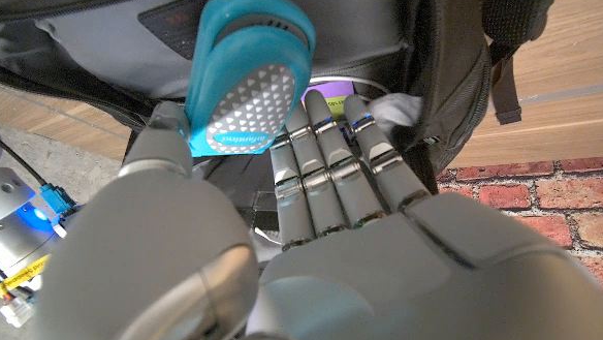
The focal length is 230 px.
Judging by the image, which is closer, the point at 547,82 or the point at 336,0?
the point at 336,0

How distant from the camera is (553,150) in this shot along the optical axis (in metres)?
0.45

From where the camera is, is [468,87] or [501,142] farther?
[501,142]

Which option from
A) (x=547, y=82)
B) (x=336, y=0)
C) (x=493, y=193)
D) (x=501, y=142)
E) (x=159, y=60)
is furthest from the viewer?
(x=493, y=193)

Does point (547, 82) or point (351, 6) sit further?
point (547, 82)

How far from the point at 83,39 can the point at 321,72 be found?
0.19 metres

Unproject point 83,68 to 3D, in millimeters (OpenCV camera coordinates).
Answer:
(-198, -84, 212)

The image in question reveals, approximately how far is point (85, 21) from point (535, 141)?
633mm

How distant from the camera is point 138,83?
0.769ft

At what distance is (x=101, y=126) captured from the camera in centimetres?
54.8

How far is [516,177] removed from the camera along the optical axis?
508mm

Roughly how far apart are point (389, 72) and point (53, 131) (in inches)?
32.10

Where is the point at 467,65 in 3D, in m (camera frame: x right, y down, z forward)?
(0.105, -0.061, 0.148)

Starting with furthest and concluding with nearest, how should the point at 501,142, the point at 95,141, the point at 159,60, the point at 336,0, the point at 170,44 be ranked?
the point at 95,141, the point at 501,142, the point at 159,60, the point at 170,44, the point at 336,0

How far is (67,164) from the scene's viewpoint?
673 millimetres

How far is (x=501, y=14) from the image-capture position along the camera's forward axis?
0.581 feet

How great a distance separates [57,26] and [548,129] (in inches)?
24.99

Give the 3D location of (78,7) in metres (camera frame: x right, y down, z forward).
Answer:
(-0.105, -0.070, 0.112)

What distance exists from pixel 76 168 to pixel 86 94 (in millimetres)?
663

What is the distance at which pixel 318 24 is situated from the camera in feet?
0.52

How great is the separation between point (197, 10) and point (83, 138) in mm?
708

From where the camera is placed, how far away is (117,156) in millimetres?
745

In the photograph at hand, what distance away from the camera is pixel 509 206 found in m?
0.49
